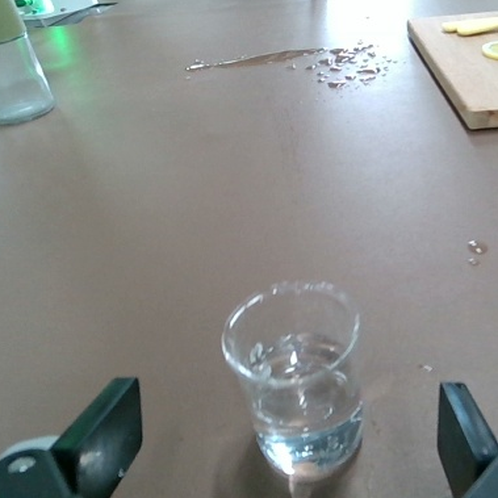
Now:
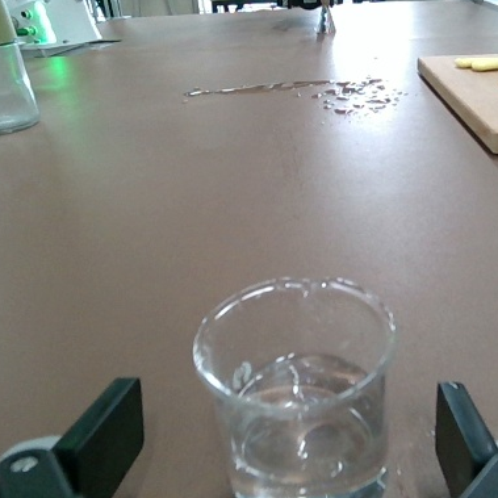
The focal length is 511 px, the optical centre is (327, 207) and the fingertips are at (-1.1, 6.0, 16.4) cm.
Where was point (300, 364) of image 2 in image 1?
[296, 340]
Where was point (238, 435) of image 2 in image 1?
[255, 397]
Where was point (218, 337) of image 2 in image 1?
[238, 328]
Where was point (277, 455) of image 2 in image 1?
[284, 408]
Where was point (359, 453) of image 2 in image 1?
[343, 400]
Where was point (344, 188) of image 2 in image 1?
[336, 170]
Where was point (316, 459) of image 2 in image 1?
[313, 406]
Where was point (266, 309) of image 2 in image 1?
[268, 307]
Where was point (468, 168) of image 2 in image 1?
[446, 145]
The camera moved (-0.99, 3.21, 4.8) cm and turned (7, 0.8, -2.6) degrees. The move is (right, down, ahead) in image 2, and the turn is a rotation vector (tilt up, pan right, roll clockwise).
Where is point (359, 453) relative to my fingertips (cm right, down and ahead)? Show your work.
In image 1: (343, 400)
Lens distortion: small
With the camera's turn undone = (343, 400) rotated by (-7, -0.8, 2.6) degrees = (326, 476)
Disparity in x = 326 - 359 = -33 px
Pixels from centre = 326 - 327 = -1 px
Depth = (focal length · move right - pixels from centre · move ahead) / disparity = (511 · (-0.99) - (-1) · 4.8) / (-33) = (-505.89 - (-4.8)) / (-33) = -501.09 / (-33) = 15.2 cm
Right of the camera = (x - centre x) · depth / focal length = (359 - 327) · 15.2 / 511 = 1.0 cm
Down from the camera = (y - centre y) · depth / focal length = (453 - 207) · 15.2 / 511 = 7.3 cm
Offset = (right, down, depth) - fingertips = (1.0, 7.3, 15.2) - (-1.1, 6.0, 16.4) = (2.1, 1.3, -1.2) cm
Would the fingertips close on that exact spot? maybe
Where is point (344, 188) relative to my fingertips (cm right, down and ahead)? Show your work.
In image 1: (336, 170)
Lens distortion: small
With the camera's turn undone = (336, 170) rotated by (-7, -0.8, 2.6) degrees = (329, 233)
Disparity in y = 233 - 188 = 45 px
Pixels from centre = 233 - 207 = 26 px
Depth = (focal length · move down - pixels from centre · move ahead) / disparity = (511 · 3.21 - 26 · 4.8) / 45 = (1640.31 - 124.8) / 45 = 1515.51 / 45 = 33.7 cm
Right of the camera = (x - centre x) · depth / focal length = (344 - 327) · 33.7 / 511 = 1.1 cm
Down from the camera = (y - centre y) · depth / focal length = (188 - 207) · 33.7 / 511 = -1.3 cm
Offset = (right, down, depth) - fingertips = (1.1, -1.3, 33.7) - (-1.1, 6.0, 16.4) = (2.2, -7.3, 17.3) cm
Would the fingertips close on that exact spot? no
